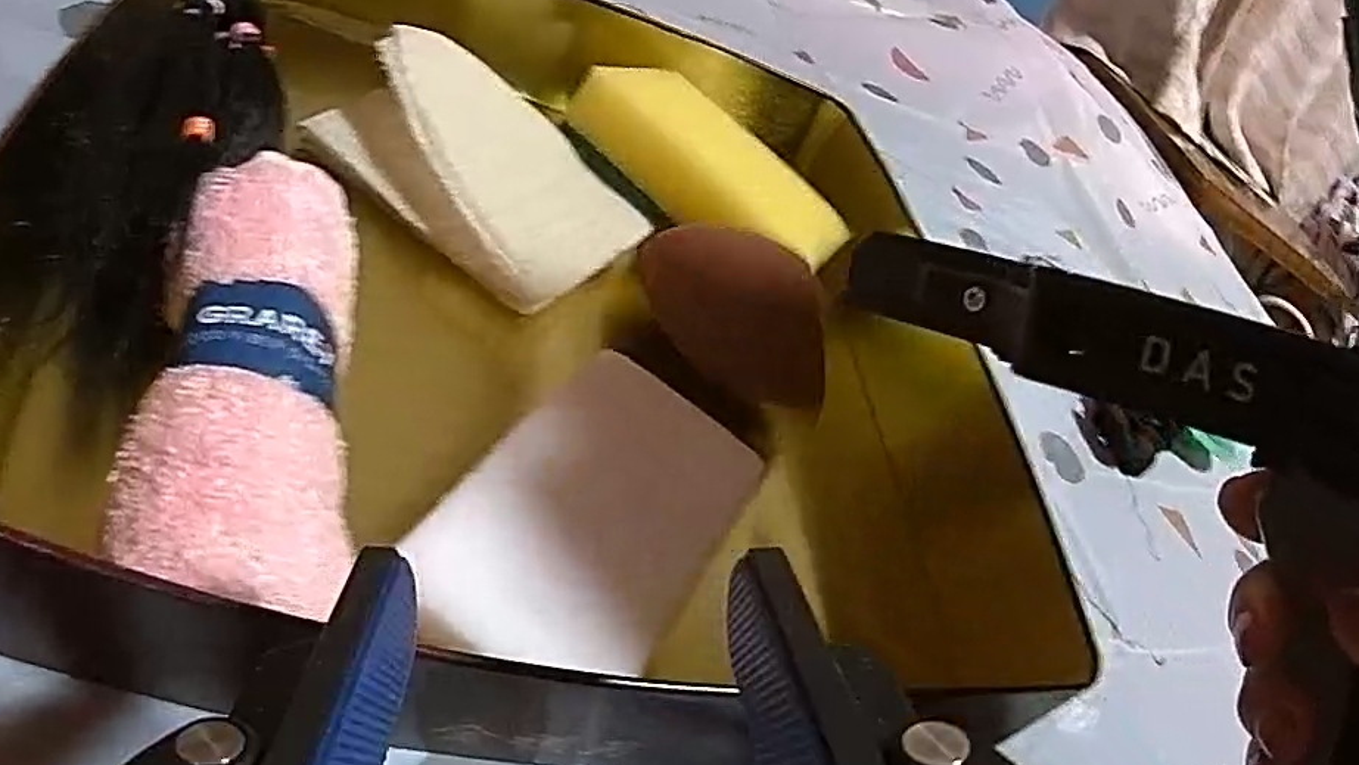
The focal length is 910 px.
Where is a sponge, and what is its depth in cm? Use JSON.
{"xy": [739, 319], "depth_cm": 25.9}
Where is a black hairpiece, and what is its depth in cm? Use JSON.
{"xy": [120, 201], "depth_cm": 18.5}
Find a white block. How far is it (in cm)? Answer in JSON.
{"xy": [591, 495], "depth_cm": 21.0}
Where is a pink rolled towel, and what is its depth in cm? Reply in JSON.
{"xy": [245, 378], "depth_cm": 16.9}
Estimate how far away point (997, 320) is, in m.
0.165
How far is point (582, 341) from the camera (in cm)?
28.1
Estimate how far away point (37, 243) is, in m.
0.203
